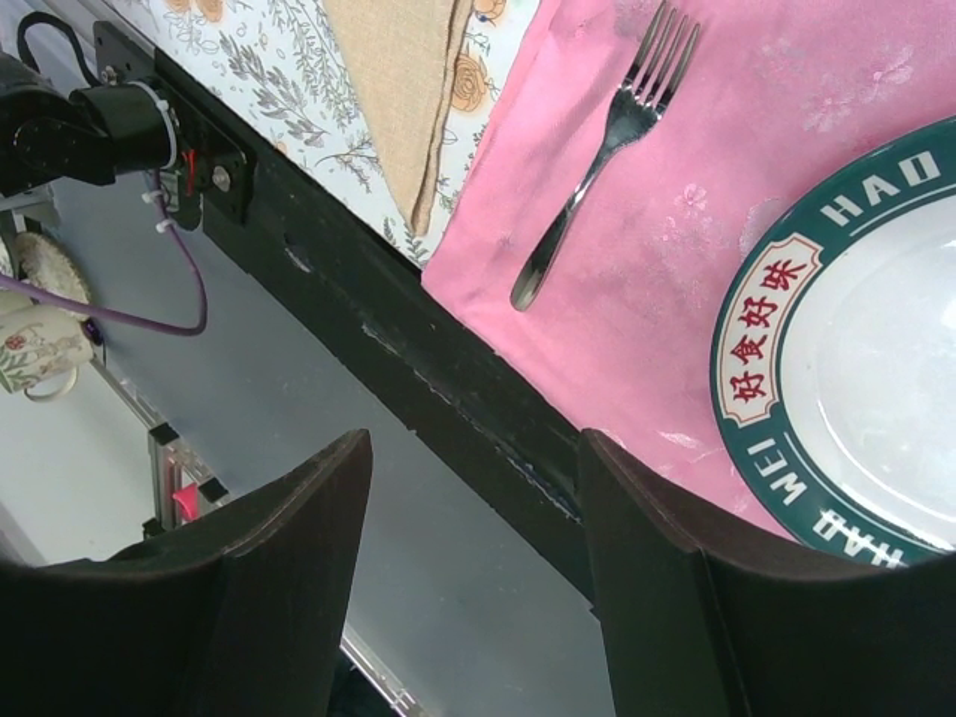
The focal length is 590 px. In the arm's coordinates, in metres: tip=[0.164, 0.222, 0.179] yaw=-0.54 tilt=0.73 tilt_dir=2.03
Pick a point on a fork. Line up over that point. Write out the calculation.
Fork: at (646, 93)
Where the gripper would land: (693, 268)
Gap right in the image ≈ -0.031 m
Gap up in the image ≈ 0.070 m
Image right, in the arm's axes = (cos(yaw), sin(yaw)) = (cos(-0.54), sin(-0.54)) = (0.858, -0.514)
Image up, in the arm's axes = (-sin(yaw), cos(yaw)) = (0.514, 0.858)
Move = gap right × image right + gap up × image up = -0.031 × (0.858, -0.514) + 0.070 × (0.514, 0.858) = (0.009, 0.076) m
New position = tip + move = (0.164, 0.222) + (0.009, 0.076) = (0.173, 0.298) m
Distance to move = √(0.009² + 0.076²) = 0.077 m
Lined up before moving (within 0.02 m)? 0.077 ≥ 0.02, so no
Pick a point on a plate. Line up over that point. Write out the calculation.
Plate: at (834, 351)
Where the gripper would land: (693, 268)
Gap right in the image ≈ 0.062 m
Gap up in the image ≈ -0.022 m
Image right, in the arm's axes = (cos(yaw), sin(yaw)) = (cos(-0.54), sin(-0.54)) = (0.858, -0.514)
Image up, in the arm's axes = (-sin(yaw), cos(yaw)) = (0.514, 0.858)
Move = gap right × image right + gap up × image up = 0.062 × (0.858, -0.514) + (-0.022) × (0.514, 0.858) = (0.042, -0.051) m
New position = tip + move = (0.164, 0.222) + (0.042, -0.051) = (0.206, 0.171) m
Distance to move = √(0.042² + (-0.051)²) = 0.066 m
Lined up before moving (within 0.02 m)? 0.066 ≥ 0.02, so no
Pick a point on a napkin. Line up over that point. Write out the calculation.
Napkin: at (399, 45)
Where the gripper would land: (693, 268)
Gap right in the image ≈ -0.168 m
Gap up in the image ≈ 0.088 m
Image right, in the arm's axes = (cos(yaw), sin(yaw)) = (cos(-0.54), sin(-0.54)) = (0.858, -0.514)
Image up, in the arm's axes = (-sin(yaw), cos(yaw)) = (0.514, 0.858)
Move = gap right × image right + gap up × image up = -0.168 × (0.858, -0.514) + 0.088 × (0.514, 0.858) = (-0.099, 0.162) m
New position = tip + move = (0.164, 0.222) + (-0.099, 0.162) = (0.065, 0.384) m
Distance to move = √((-0.099)² + 0.162²) = 0.190 m
Lined up before moving (within 0.02 m)? 0.190 ≥ 0.02, so no
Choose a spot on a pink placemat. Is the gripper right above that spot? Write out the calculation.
Pink placemat: at (795, 88)
Where the gripper would land: (693, 268)
Gap right in the image ≈ 0.026 m
Gap up in the image ≈ 0.074 m
Image right, in the arm's axes = (cos(yaw), sin(yaw)) = (cos(-0.54), sin(-0.54)) = (0.858, -0.514)
Image up, in the arm's axes = (-sin(yaw), cos(yaw)) = (0.514, 0.858)
Move = gap right × image right + gap up × image up = 0.026 × (0.858, -0.514) + 0.074 × (0.514, 0.858) = (0.060, 0.050) m
New position = tip + move = (0.164, 0.222) + (0.060, 0.050) = (0.224, 0.272) m
Distance to move = √(0.060² + 0.050²) = 0.078 m
Lined up (within 0.02 m)? 0.078 ≥ 0.02, so no
